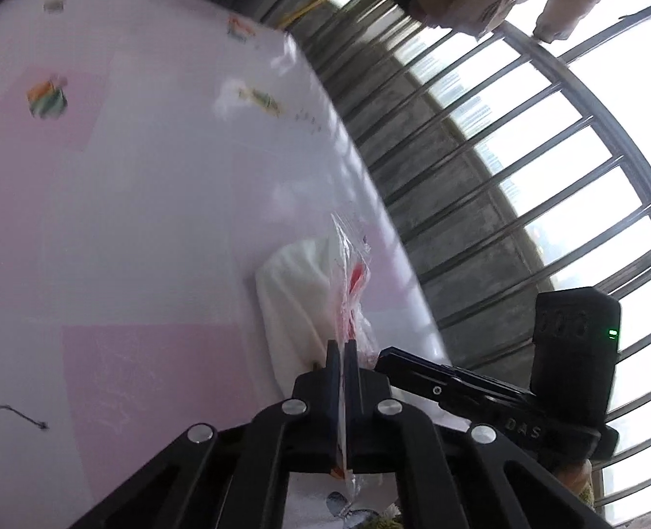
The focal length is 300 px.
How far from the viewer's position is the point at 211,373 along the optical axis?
0.131m

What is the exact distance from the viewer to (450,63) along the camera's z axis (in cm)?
85.8

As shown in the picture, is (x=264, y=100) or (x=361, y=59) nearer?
(x=264, y=100)

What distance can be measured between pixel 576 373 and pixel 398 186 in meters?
0.968

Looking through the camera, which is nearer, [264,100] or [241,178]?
[241,178]

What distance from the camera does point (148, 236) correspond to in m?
0.141

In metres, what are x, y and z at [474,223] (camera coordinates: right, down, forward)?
(0.442, -0.127, 0.812)

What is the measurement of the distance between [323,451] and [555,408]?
5.81 inches

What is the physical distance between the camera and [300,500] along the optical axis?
12.0 centimetres

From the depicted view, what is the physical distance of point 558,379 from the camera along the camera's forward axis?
125 mm

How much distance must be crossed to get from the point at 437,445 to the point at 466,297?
0.857m

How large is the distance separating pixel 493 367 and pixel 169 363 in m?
0.884

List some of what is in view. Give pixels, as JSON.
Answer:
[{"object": "window bars", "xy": [570, 188]}]

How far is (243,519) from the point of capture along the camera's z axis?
0.127 feet

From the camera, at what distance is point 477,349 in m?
0.785

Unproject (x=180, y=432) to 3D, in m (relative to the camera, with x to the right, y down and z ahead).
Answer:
(-0.065, 0.072, 0.105)

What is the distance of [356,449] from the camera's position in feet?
0.215

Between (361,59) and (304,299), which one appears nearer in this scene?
(304,299)
